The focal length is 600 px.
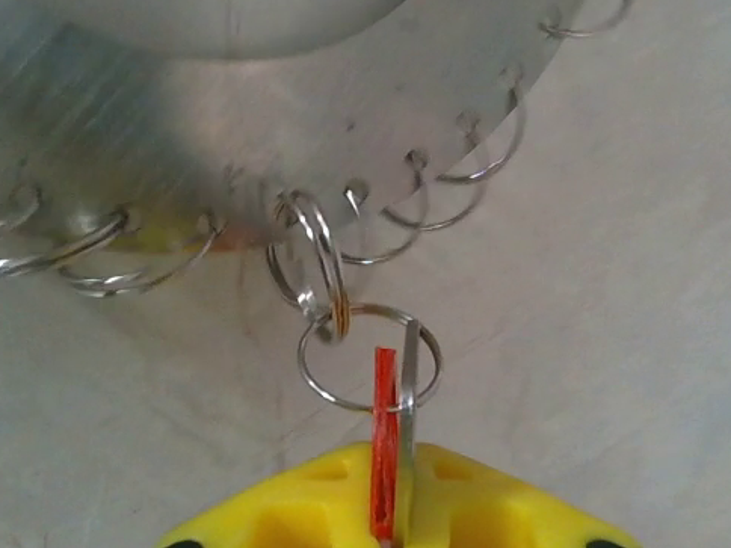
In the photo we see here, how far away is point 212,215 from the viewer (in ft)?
0.331

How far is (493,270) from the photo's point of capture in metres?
0.131

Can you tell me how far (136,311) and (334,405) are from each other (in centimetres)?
4.6

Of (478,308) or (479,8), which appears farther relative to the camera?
(478,308)

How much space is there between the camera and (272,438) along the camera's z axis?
0.124 m

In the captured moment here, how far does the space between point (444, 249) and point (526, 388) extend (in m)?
0.050

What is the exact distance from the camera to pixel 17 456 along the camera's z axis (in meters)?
0.104

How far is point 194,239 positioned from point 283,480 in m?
0.044

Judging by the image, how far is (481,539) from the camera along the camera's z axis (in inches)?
2.86

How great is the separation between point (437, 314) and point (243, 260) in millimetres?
45

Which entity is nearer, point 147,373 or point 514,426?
point 147,373

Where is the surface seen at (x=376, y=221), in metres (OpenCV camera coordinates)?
(0.002, -0.010, 0.114)

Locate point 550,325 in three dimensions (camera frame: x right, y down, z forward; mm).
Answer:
(46, 13, 145)

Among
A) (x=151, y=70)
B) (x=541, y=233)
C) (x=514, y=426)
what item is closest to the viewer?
(x=151, y=70)

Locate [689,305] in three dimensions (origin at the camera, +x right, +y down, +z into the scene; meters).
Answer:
(0.092, 0.009, 0.165)

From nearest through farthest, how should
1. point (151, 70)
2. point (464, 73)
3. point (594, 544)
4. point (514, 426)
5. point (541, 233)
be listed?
point (594, 544) < point (151, 70) < point (464, 73) < point (541, 233) < point (514, 426)

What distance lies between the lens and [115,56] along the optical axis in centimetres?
8.6

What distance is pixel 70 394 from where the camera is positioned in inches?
4.08

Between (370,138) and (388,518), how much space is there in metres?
0.066

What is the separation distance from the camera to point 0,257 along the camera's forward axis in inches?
3.57

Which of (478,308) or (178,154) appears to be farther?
(478,308)

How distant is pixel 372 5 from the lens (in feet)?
0.320

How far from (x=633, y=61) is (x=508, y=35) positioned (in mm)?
34
